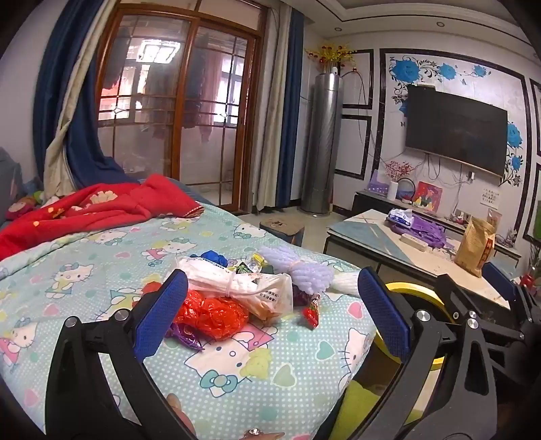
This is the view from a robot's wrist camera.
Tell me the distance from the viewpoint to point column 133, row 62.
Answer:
Depth: 113.5 cm.
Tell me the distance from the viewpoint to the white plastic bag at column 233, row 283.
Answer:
Depth: 24.9 cm.
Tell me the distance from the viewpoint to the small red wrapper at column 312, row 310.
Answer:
Depth: 25.5 cm.
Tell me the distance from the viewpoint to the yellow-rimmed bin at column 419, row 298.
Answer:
Depth: 41.5 cm.
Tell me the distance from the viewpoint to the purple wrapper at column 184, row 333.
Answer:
Depth: 19.7 cm.
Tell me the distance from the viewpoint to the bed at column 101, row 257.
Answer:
Depth: 32.3 cm.
